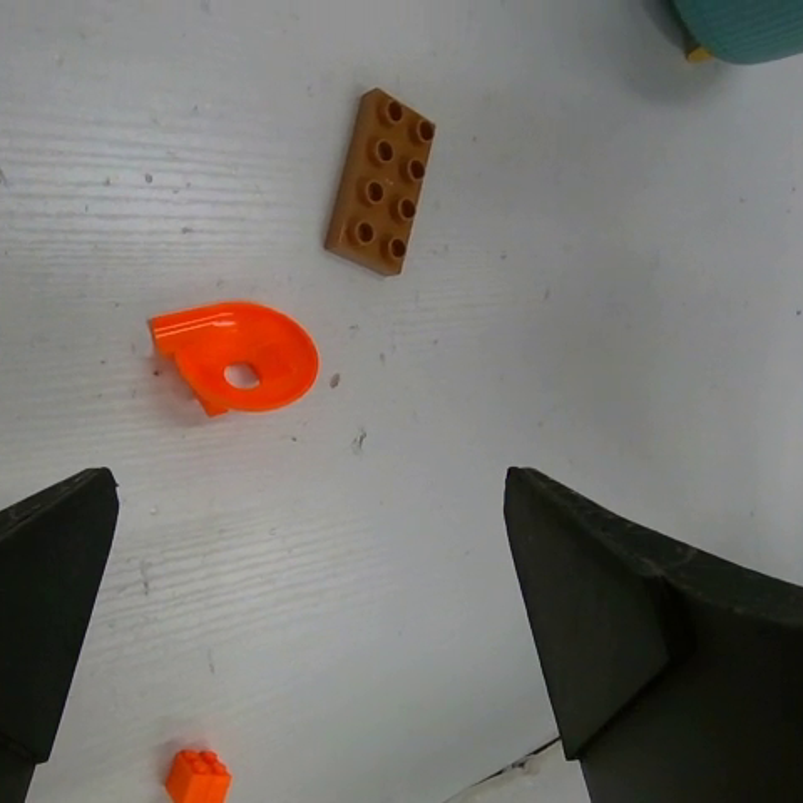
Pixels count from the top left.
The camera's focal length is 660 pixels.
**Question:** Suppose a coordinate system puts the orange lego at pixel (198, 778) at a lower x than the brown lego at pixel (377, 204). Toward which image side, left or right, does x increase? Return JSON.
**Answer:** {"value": "right"}

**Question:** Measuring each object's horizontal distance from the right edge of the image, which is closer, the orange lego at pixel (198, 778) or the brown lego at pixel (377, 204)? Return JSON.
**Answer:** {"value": "the brown lego"}

